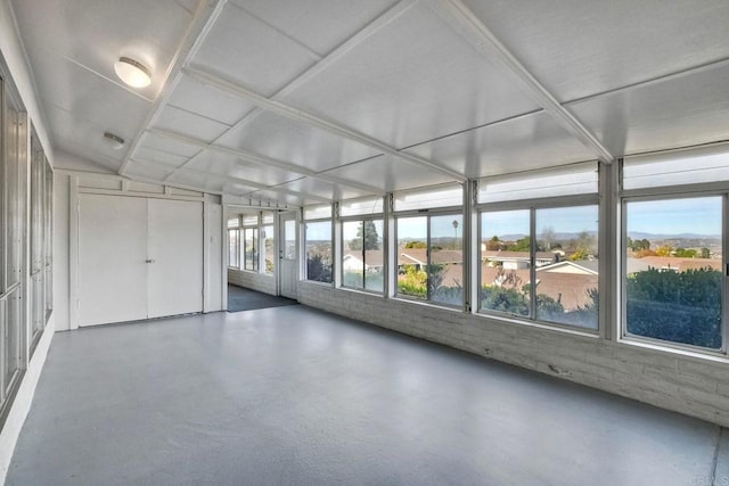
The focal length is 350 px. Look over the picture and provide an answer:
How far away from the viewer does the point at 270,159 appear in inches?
179

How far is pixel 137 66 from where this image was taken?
256 centimetres

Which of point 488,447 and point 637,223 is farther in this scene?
point 637,223

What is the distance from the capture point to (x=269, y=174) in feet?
17.7

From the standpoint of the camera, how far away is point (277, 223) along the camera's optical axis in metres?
9.20

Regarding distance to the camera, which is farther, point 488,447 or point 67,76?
point 67,76

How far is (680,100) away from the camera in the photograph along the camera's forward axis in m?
2.29

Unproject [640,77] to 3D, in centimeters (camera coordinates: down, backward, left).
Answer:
(-99, -207, -165)

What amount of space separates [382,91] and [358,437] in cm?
258

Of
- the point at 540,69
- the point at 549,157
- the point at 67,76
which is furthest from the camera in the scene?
the point at 549,157

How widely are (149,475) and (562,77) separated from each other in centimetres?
361

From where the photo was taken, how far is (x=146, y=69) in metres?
2.62

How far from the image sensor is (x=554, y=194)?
13.3 ft

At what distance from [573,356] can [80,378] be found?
5.35m

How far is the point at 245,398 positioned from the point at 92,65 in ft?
10.2

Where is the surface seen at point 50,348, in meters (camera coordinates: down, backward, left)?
(1.44, -4.71, 4.28)

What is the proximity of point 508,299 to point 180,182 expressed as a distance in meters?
6.11

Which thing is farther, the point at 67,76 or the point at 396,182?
the point at 396,182

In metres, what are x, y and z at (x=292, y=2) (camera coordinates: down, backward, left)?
(-1.20, -1.73, 0.36)

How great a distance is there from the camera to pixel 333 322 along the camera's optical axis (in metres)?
6.39

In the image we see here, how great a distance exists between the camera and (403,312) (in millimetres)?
5711

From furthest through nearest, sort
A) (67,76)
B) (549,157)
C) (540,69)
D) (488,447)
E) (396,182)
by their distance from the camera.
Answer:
(396,182) > (549,157) > (67,76) > (488,447) > (540,69)

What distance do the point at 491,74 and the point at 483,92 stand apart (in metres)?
0.22
